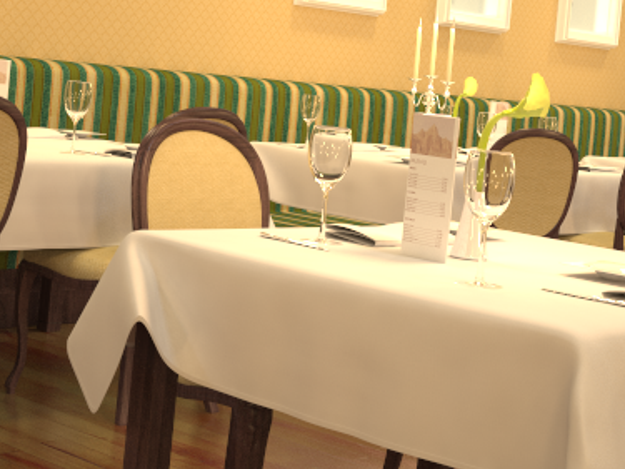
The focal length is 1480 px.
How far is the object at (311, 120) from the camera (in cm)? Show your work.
Edges: (310, 89), (309, 149)
Physical span: about 25.9 cm
Span in pixels = sqrt((310 - 309)^2 + (149 - 89)^2) = 60 px
Distance = focal length * physical span / span in pixels = 1480 * 25.9 / 60 = 638.9 cm
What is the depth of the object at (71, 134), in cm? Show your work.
Edges: (52, 134), (105, 137)
Physical span: about 19.8 cm
Span in pixels = sqrt((105 - 52)^2 + (137 - 134)^2) = 53 px
Distance = focal length * physical span / span in pixels = 1480 * 19.8 / 53 = 552.9 cm
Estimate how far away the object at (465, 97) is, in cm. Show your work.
Edges: (470, 76), (466, 144)
Physical span: about 31.1 cm
Span in pixels = sqrt((470 - 466)^2 + (144 - 76)^2) = 68 px
Distance = focal length * physical span / span in pixels = 1480 * 31.1 / 68 = 676.9 cm
